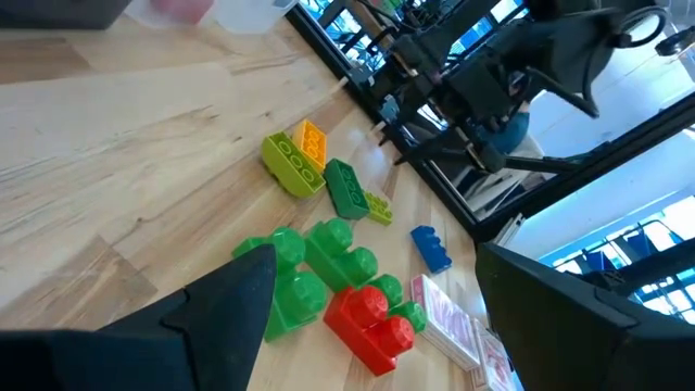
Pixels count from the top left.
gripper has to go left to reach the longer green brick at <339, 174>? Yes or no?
yes

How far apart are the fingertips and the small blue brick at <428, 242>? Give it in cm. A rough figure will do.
My estimate: 38 cm.

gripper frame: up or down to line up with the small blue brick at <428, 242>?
To aim directly at the small blue brick at <428, 242>, the end effector must shift, in its own frame, down.

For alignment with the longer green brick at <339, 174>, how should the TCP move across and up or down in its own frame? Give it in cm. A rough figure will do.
The gripper should go 2 cm left and 5 cm down.

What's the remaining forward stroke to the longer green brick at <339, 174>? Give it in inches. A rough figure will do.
Looks like 10 in.

